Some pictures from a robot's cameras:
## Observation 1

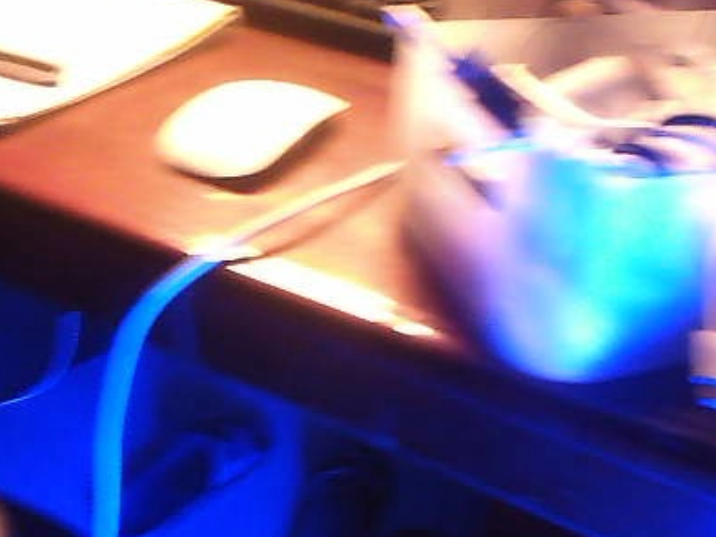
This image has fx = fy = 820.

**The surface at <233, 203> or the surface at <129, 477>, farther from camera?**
The surface at <129, 477>

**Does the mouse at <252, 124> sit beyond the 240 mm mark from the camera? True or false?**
True

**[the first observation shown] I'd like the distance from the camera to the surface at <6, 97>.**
~446 mm

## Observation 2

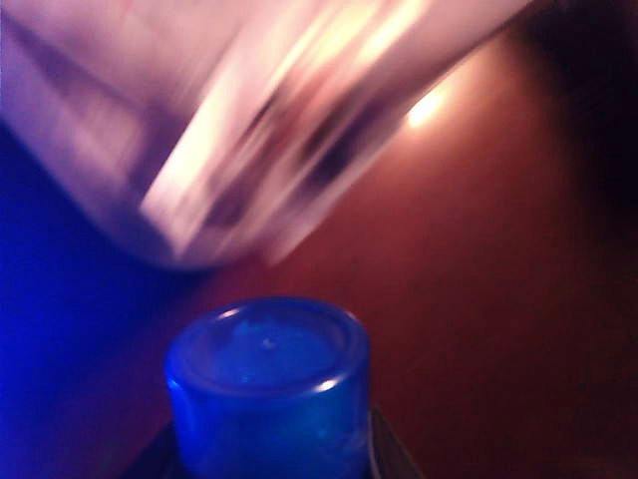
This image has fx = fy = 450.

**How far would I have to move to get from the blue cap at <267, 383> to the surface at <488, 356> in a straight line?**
~184 mm

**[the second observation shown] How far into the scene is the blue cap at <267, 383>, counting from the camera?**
~73 mm

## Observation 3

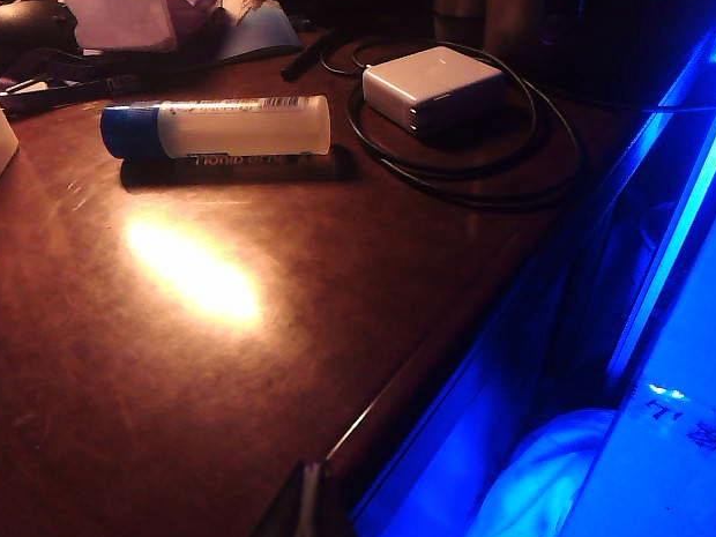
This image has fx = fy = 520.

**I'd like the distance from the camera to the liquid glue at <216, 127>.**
~344 mm

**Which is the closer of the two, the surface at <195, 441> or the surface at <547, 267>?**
The surface at <195, 441>

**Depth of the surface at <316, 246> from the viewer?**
~284 mm

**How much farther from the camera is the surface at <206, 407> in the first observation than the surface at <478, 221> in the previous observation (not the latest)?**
1083 mm

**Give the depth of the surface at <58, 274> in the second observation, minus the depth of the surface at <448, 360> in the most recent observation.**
-50 mm

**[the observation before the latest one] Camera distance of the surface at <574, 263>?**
~248 mm

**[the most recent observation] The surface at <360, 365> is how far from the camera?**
~222 mm

